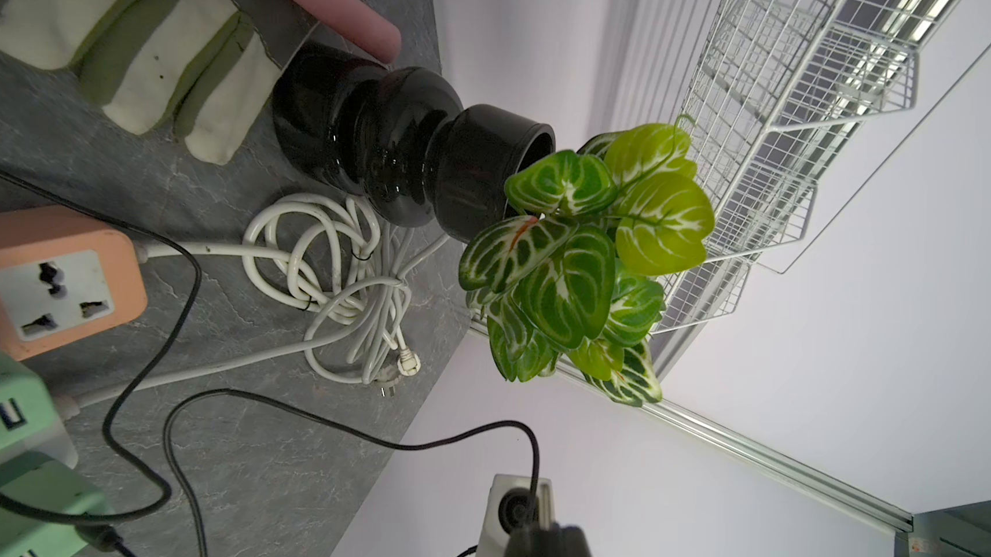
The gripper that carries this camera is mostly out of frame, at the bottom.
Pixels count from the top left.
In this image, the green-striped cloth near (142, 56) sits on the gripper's left.
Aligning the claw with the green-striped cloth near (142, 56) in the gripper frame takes 7.4in left and 4.4in up.
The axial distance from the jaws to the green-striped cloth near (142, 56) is 6.3in.
